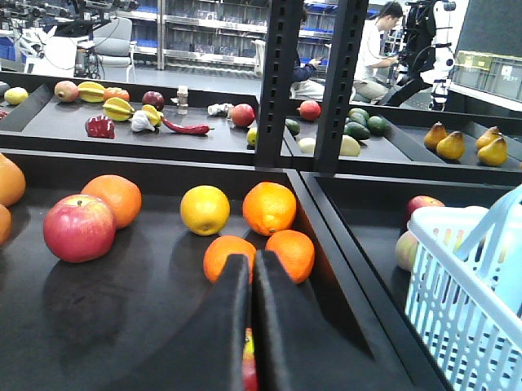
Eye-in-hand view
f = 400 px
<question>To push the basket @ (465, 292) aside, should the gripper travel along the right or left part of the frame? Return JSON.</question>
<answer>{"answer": "right"}</answer>
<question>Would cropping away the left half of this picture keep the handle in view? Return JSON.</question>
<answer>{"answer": "yes"}</answer>
